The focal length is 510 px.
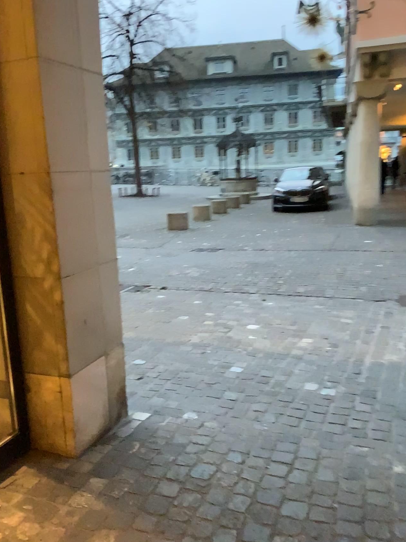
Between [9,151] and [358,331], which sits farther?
[358,331]

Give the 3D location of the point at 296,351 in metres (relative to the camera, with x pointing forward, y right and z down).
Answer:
(3.75, 0.69, 0.59)

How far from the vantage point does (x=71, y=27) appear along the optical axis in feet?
7.09

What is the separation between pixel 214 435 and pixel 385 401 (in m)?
1.04

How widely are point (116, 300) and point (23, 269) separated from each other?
22.8 inches

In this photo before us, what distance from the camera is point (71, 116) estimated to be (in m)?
2.21

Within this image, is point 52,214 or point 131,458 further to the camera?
point 131,458

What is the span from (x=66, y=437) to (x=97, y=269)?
779 millimetres

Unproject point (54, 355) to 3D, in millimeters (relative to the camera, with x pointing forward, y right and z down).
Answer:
(2270, -663, 378)

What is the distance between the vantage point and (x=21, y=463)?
229 centimetres

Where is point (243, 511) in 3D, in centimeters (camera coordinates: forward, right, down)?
(193, 15, 91)

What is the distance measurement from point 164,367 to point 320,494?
5.50 ft

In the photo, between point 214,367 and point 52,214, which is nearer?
point 52,214

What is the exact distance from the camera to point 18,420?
2412 millimetres

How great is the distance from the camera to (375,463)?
226 cm

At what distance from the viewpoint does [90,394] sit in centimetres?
243

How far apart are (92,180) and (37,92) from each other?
1.51ft

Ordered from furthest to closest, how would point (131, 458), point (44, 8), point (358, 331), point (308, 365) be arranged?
point (358, 331), point (308, 365), point (131, 458), point (44, 8)

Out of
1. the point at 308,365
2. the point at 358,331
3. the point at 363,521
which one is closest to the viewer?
the point at 363,521

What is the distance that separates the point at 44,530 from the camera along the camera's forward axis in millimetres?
1861

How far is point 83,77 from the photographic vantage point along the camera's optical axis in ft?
7.32

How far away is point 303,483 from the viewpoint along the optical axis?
211cm

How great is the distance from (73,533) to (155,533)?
30 cm
